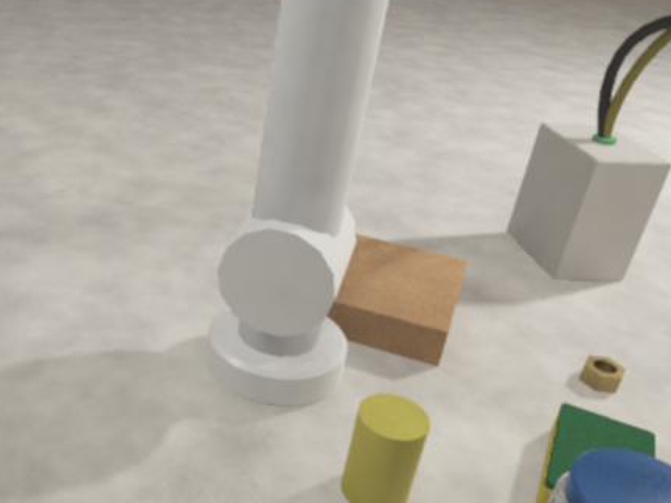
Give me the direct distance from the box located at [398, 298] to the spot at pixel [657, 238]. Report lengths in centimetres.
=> 48.7
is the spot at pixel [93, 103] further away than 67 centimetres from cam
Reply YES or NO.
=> YES.
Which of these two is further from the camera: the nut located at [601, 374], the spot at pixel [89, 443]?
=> nut located at [601, 374]
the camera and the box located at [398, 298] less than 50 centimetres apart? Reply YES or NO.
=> NO.
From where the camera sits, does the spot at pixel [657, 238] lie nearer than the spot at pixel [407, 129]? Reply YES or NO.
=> YES.
